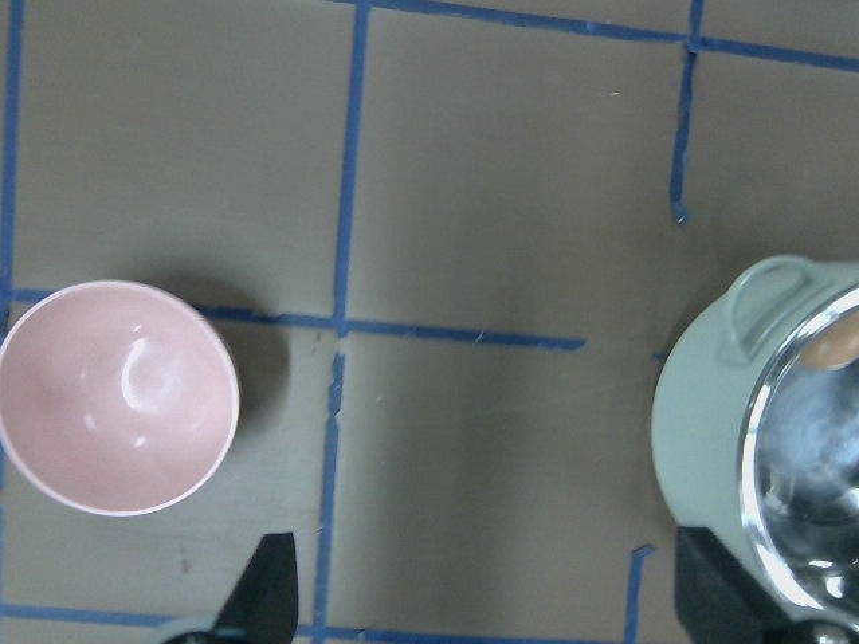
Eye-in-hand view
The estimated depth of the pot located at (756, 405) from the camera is 35 centimetres.
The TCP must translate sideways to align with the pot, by 17 centimetres right.
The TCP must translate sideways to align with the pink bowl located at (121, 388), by 24 centimetres left.
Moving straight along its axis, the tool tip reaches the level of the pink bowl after 29 centimetres.
